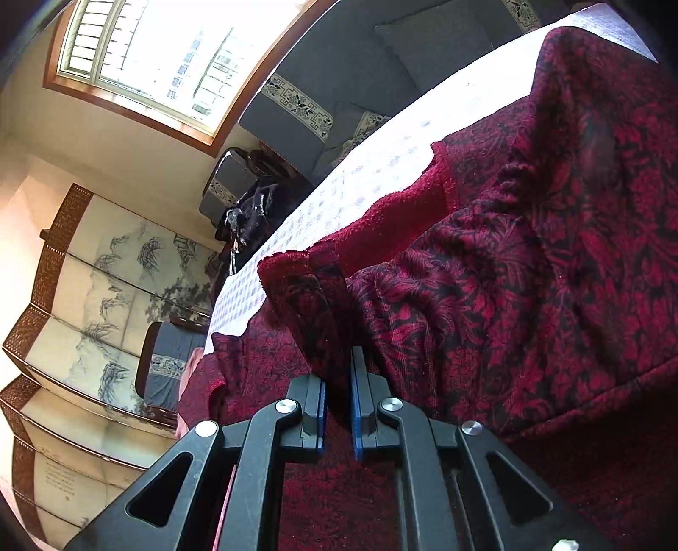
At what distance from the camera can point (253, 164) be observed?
118.7 centimetres

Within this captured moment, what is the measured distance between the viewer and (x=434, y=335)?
0.109m

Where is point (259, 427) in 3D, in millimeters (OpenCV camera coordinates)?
(-23, 40, 66)

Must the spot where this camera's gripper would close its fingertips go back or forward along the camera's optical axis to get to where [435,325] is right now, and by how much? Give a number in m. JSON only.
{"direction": "back", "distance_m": 0.020}

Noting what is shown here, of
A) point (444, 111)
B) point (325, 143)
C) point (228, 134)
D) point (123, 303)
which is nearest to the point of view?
point (444, 111)

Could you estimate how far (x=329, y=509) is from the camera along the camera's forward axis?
12.4 centimetres

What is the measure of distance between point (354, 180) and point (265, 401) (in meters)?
0.266

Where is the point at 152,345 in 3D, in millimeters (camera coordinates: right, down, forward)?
(-1078, 327, 1220)

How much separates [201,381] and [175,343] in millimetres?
1218

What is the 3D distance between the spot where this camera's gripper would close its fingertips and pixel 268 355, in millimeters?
153

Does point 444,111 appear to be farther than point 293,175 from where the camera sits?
No

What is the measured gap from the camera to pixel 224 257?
4.825ft

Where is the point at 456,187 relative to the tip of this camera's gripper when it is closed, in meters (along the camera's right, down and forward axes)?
(0.076, -0.103, 0.022)

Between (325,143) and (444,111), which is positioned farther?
(325,143)

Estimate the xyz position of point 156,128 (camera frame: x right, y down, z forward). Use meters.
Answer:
(-1.086, -0.953, 1.058)

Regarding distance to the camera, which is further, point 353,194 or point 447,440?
point 353,194

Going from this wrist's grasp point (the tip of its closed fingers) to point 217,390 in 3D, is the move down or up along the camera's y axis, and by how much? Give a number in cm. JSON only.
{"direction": "down", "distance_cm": 9.4}

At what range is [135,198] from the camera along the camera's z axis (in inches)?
54.61

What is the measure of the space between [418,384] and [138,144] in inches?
74.51

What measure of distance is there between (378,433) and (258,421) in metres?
0.035

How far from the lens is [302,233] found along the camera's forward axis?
14.30 inches

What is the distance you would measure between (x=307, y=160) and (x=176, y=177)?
3.130 feet

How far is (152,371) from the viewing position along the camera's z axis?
1.166 metres

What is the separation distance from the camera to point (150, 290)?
151.1 cm

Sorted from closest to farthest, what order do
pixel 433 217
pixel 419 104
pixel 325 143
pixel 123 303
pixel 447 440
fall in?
pixel 447 440 → pixel 433 217 → pixel 419 104 → pixel 325 143 → pixel 123 303

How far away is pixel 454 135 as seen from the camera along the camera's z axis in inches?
6.38

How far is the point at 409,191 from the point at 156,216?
78.82 inches
